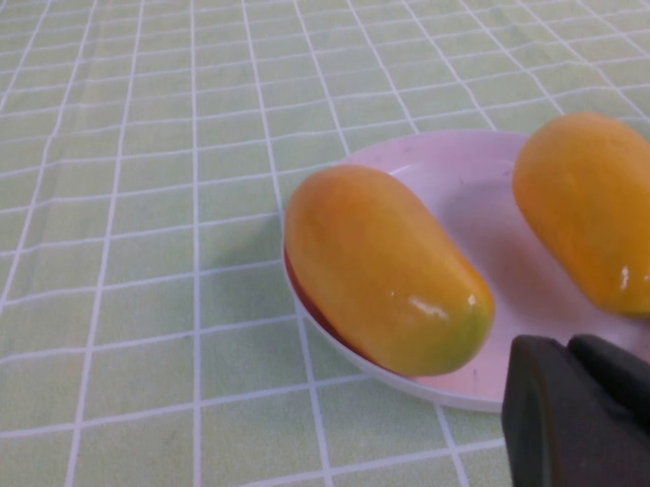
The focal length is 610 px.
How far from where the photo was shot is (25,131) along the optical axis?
425mm

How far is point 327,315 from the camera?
24.4 cm

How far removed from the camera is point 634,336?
0.838ft

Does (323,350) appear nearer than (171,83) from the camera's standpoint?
Yes

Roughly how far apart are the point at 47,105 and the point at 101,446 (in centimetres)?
30.2

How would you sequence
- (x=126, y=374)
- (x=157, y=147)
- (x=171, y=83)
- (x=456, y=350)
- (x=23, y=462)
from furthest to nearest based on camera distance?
(x=171, y=83), (x=157, y=147), (x=126, y=374), (x=23, y=462), (x=456, y=350)

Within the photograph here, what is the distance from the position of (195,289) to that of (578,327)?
17.6 cm

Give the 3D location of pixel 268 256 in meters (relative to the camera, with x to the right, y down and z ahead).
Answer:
(-0.027, 0.002, 0.314)

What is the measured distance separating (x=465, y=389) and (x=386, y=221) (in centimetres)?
7.5

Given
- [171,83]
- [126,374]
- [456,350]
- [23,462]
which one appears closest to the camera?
[456,350]

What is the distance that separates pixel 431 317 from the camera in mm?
210

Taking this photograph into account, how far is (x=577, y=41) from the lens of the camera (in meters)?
0.47

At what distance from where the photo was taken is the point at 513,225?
0.32 m

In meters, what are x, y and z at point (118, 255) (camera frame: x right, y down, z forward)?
(-0.107, 0.002, 0.324)

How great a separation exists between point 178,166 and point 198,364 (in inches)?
6.22

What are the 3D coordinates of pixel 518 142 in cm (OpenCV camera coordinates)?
(10.9, -6.1, 34.2)

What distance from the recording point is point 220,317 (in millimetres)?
285

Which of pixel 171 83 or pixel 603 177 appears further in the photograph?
pixel 171 83

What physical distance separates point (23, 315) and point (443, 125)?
26.5cm

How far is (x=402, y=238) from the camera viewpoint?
23.0cm

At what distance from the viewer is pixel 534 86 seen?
420 millimetres
